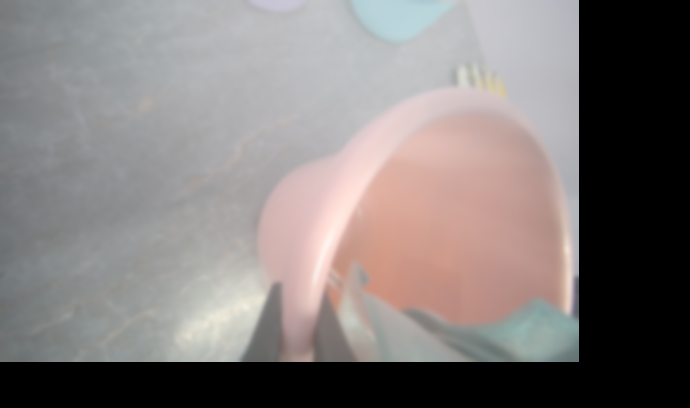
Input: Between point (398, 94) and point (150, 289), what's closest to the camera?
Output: point (150, 289)
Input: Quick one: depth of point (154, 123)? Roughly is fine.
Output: 24 centimeters
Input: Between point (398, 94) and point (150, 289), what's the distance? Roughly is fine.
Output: 45 centimeters
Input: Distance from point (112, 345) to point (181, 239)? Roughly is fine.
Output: 11 centimeters
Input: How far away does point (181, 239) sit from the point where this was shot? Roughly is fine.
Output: 23 centimeters
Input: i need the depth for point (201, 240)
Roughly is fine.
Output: 24 centimeters
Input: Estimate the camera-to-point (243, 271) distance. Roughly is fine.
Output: 25 centimeters
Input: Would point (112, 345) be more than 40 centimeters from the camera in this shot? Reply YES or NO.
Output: NO
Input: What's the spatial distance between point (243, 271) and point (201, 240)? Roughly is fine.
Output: 6 centimeters
